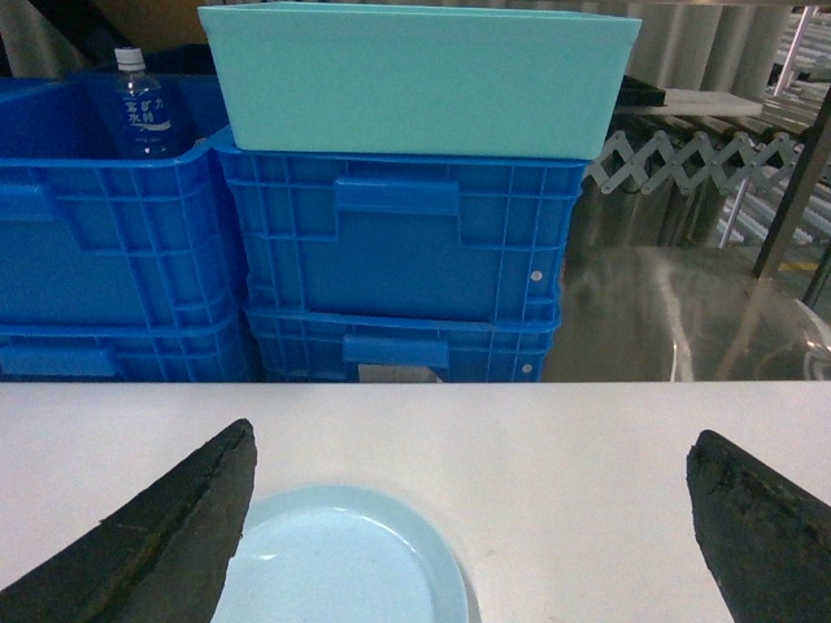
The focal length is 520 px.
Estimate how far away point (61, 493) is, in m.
0.388
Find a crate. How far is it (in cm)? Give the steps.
Pixel: (304, 347)
Endpoints: (258, 343), (544, 355)
Span in the image = sqrt((544 - 258)^2 + (355 - 343)^2) = 286 px
Actual span: about 29.2 cm
Distance = focal length * actual span / span in the image = 520 * 29.2 / 286 = 53.1 cm
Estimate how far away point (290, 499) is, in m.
0.369
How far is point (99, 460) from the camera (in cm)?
41.5
